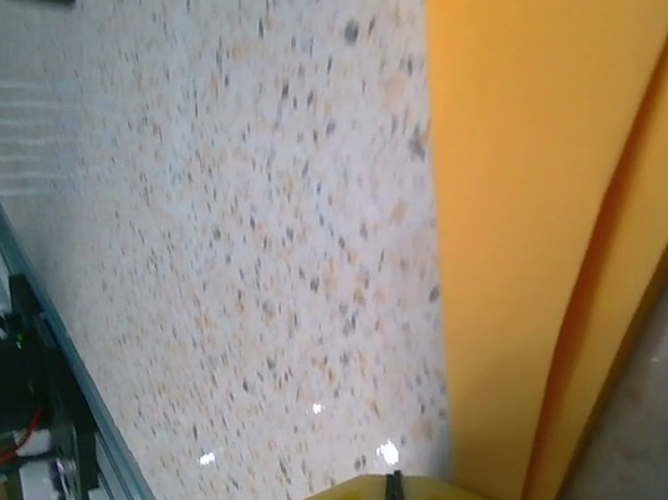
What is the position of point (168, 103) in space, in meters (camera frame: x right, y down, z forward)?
(-0.046, -0.040, 0.168)

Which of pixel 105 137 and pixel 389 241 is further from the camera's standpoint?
pixel 105 137

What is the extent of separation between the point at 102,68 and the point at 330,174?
146mm

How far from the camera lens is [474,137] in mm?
73

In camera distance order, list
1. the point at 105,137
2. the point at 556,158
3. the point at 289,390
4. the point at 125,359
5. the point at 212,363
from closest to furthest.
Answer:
the point at 556,158 → the point at 289,390 → the point at 212,363 → the point at 105,137 → the point at 125,359

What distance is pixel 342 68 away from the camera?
0.327ft

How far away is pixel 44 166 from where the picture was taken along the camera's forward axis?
33.2 cm

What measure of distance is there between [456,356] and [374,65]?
0.047 meters

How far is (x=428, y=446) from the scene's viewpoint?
0.301ft

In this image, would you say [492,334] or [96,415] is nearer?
[492,334]

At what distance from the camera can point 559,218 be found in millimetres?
63

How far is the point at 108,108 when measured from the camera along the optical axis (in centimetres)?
21.8

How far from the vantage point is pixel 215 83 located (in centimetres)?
14.1

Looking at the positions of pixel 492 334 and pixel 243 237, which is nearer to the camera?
pixel 492 334

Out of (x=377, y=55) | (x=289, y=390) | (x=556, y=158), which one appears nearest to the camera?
(x=556, y=158)

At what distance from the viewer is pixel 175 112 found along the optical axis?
0.164 metres

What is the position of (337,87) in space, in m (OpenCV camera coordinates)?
(0.001, -0.028, 0.102)

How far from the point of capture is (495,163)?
0.071 metres

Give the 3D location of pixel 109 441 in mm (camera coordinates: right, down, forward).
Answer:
(-115, 99, 300)

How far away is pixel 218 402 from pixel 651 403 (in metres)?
0.129

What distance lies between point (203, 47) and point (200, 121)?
17mm

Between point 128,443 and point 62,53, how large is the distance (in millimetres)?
173
